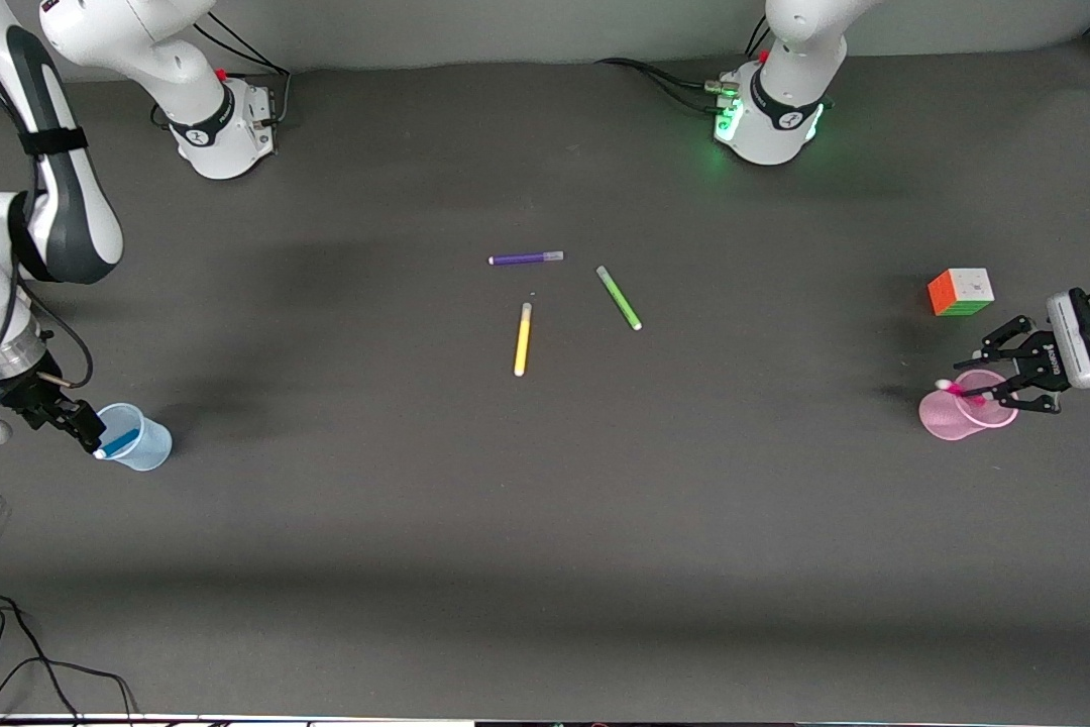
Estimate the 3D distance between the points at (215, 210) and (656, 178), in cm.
82.9
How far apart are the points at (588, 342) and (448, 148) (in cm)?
47.0
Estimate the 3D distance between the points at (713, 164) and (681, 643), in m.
0.837
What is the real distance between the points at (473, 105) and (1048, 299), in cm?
106.0
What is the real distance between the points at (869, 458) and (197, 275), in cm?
117.5
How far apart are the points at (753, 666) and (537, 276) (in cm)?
69.4
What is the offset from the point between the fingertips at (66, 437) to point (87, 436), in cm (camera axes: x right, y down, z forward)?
6.7, -0.9, -6.5
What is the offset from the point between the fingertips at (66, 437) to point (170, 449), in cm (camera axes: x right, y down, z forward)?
4.9, 4.2, 19.4
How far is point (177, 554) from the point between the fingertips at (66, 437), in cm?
25.2
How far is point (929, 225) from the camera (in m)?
1.166
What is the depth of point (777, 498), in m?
1.012
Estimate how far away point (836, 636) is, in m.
0.941
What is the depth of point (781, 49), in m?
1.031
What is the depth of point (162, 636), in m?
0.980
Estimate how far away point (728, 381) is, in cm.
108.4
